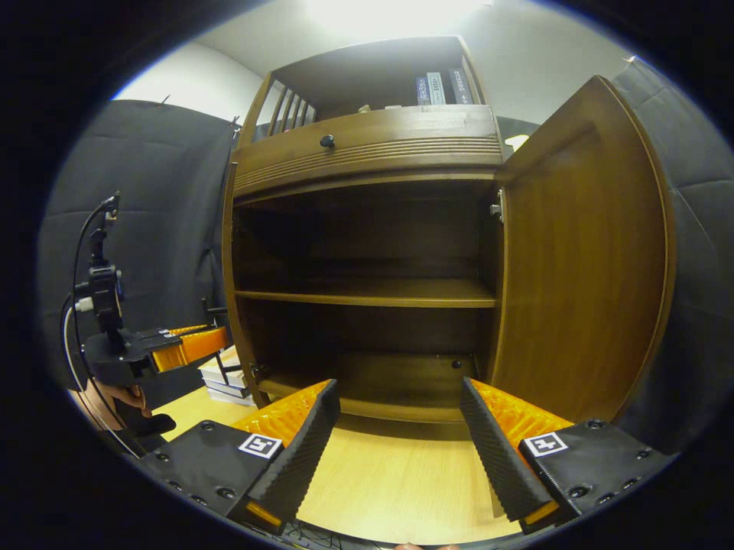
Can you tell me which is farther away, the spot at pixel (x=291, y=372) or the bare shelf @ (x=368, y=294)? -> the spot at pixel (x=291, y=372)
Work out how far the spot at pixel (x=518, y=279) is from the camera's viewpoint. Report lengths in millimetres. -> 261 mm
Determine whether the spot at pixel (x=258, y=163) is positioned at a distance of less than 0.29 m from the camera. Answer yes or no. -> no
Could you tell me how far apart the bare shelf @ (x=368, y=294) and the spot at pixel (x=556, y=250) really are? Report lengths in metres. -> 0.308 m
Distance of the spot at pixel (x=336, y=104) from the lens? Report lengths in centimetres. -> 63.6 cm
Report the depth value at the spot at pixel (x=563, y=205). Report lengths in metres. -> 0.150 m
